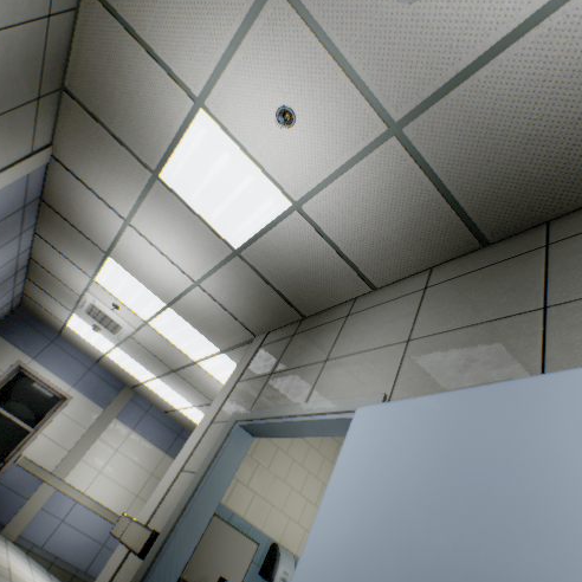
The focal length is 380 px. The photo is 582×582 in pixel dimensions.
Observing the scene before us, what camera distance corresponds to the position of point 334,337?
3.18 meters

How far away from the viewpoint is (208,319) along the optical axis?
500 centimetres

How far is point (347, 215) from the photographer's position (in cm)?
279

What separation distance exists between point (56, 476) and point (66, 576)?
1857 mm

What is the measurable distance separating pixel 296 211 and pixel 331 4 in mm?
1394

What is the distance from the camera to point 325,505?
178 cm

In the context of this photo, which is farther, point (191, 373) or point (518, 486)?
point (191, 373)

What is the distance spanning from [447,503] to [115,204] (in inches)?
159

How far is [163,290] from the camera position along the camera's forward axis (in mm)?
4990

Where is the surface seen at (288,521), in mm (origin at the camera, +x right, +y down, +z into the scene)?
(-19, 2418, 4084)

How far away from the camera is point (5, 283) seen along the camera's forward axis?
21.2ft

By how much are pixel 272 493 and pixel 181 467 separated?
1.08 meters

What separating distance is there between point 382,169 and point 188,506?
9.34 feet

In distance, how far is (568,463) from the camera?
1.06 metres

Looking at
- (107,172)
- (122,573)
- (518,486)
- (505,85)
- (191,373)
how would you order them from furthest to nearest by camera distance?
(191,373) → (107,172) → (122,573) → (505,85) → (518,486)

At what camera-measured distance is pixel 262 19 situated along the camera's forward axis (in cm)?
209

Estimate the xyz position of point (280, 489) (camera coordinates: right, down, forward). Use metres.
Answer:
(-0.10, 2.12, 4.14)

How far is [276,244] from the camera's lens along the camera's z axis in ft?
11.1

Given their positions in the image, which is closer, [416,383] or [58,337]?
[416,383]

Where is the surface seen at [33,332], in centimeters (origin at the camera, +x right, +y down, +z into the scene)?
(-559, 90, 858)

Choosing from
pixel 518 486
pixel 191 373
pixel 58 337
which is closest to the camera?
pixel 518 486

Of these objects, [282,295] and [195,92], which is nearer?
[195,92]

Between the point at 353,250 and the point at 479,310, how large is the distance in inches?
45.9
